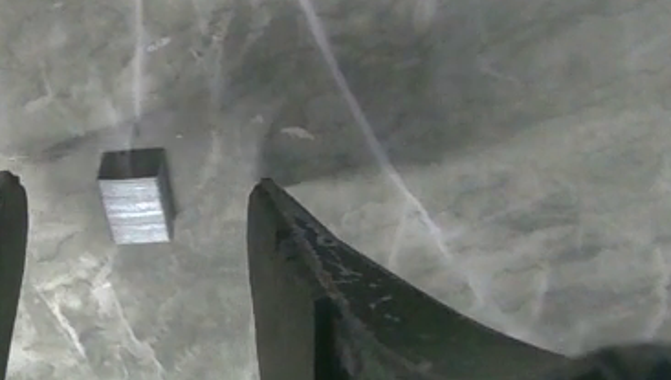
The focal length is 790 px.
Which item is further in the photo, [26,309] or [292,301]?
[26,309]

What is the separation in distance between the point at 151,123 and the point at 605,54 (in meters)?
0.080

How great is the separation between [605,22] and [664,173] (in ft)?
0.118

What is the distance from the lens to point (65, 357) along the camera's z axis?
18.7 centimetres

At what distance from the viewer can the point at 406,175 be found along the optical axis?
159 mm

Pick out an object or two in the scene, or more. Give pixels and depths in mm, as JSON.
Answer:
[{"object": "table", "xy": [583, 112], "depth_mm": 152}, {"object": "staples", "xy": [136, 199], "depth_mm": 151}]

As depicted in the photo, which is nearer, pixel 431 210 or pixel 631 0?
pixel 631 0

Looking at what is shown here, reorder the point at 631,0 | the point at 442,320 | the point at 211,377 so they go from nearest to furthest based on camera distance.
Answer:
the point at 442,320, the point at 631,0, the point at 211,377

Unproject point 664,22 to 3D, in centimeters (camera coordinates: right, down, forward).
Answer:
(5.3, -2.8, 14.2)

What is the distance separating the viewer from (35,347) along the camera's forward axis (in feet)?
0.607

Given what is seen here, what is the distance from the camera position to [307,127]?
0.150 meters

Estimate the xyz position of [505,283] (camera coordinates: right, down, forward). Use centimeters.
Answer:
(3.4, 1.9, 17.9)

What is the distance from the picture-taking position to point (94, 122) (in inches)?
5.72

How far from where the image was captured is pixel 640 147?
6.22 inches

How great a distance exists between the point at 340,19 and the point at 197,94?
0.029 meters

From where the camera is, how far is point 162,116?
14.6 cm

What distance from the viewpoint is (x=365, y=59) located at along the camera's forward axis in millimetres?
142

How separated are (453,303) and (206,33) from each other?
0.083 m
